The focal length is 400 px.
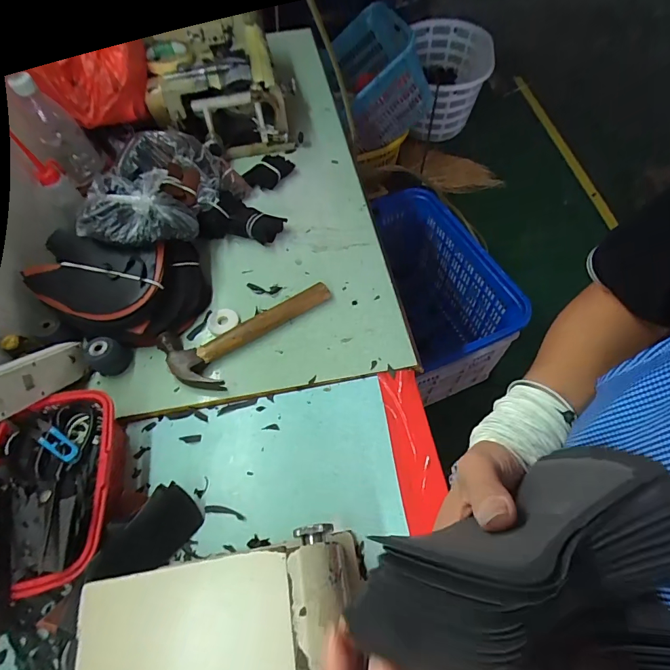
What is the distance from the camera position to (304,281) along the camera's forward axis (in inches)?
26.76

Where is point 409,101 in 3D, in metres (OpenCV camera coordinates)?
(0.325, -1.022, 1.728)

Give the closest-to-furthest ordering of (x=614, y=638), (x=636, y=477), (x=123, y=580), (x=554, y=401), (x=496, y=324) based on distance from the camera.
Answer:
1. (x=614, y=638)
2. (x=636, y=477)
3. (x=554, y=401)
4. (x=123, y=580)
5. (x=496, y=324)

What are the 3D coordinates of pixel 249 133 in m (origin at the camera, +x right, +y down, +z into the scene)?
(-0.198, -0.467, 0.918)

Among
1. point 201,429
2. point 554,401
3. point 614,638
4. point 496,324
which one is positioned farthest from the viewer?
point 496,324

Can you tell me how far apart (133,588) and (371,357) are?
0.390 metres

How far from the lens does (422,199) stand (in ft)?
4.549

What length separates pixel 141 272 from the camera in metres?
0.584

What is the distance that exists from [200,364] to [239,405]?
84mm

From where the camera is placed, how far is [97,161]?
2.578 feet

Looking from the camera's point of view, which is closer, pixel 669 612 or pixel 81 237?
pixel 669 612

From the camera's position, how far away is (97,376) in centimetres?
59.4

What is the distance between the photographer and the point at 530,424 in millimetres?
293

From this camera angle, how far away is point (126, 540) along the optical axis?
445 mm

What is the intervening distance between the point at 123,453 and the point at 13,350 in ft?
0.669

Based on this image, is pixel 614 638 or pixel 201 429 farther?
pixel 201 429

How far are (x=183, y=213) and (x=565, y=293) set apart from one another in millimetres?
1439

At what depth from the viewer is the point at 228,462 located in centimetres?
53.2

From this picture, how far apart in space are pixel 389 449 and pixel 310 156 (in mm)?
697

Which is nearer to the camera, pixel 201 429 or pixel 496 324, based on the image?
pixel 201 429

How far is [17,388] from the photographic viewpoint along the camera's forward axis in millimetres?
467

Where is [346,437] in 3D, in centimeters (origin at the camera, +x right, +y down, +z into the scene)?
(1.5, 14.0, 53.9)

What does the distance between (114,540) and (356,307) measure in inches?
17.44
